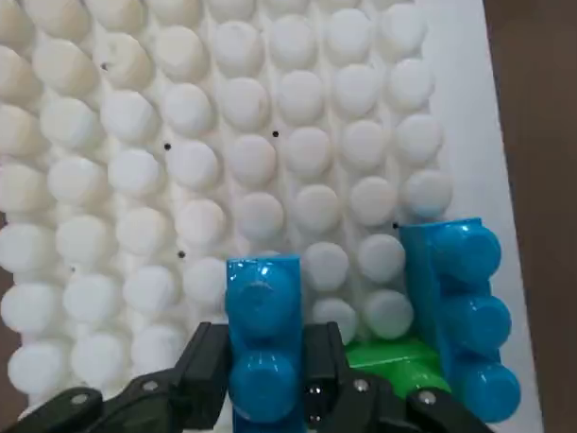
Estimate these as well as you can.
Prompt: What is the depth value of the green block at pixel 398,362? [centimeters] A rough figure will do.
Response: About 18 cm.

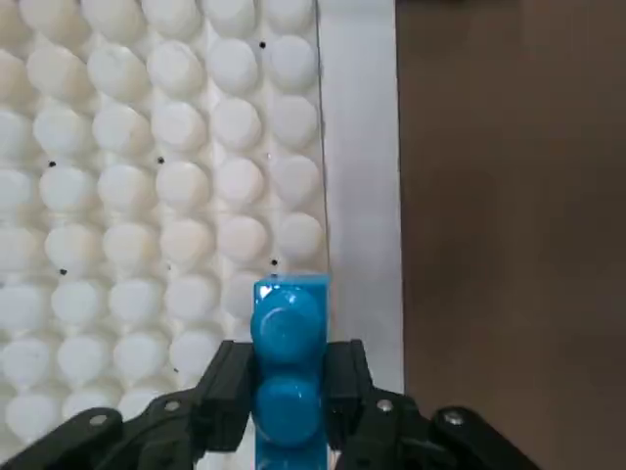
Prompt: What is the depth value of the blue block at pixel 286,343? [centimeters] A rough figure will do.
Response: About 13 cm.

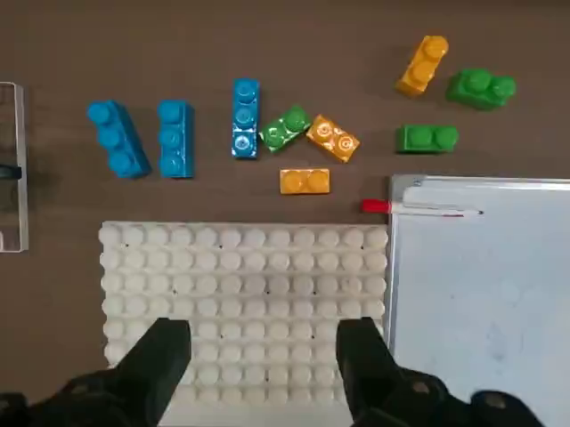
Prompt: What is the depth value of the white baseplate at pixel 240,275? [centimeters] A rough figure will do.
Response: About 46 cm.

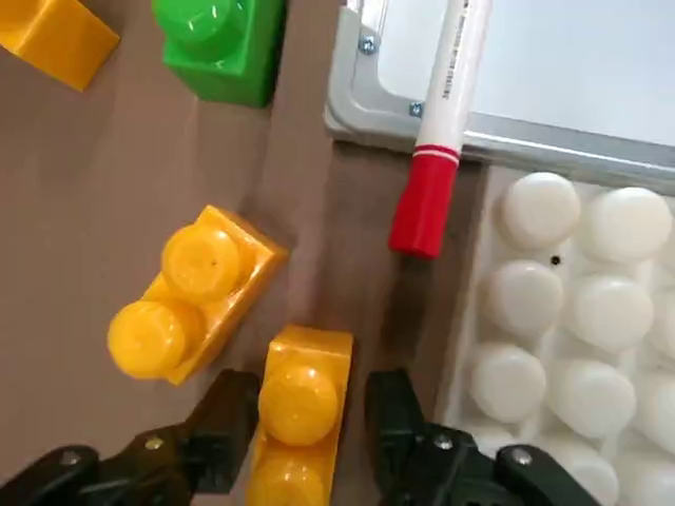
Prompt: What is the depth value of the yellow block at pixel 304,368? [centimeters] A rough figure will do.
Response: About 14 cm.

